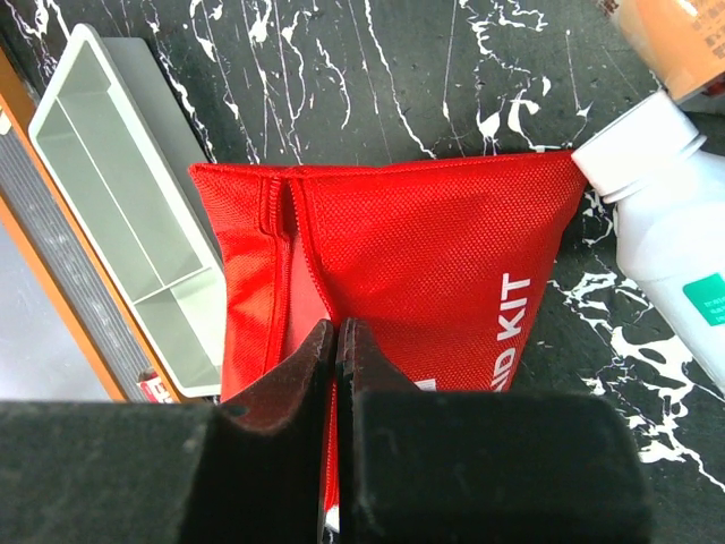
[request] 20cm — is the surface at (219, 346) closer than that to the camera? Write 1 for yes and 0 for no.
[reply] 0
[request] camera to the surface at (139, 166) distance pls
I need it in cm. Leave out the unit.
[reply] 31.3
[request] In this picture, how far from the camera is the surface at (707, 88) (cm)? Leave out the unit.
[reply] 10.5
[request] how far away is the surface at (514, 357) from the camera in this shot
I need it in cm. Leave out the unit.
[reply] 17.3
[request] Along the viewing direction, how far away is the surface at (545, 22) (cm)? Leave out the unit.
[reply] 14.9
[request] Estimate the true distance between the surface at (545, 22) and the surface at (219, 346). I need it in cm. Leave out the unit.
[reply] 31.8
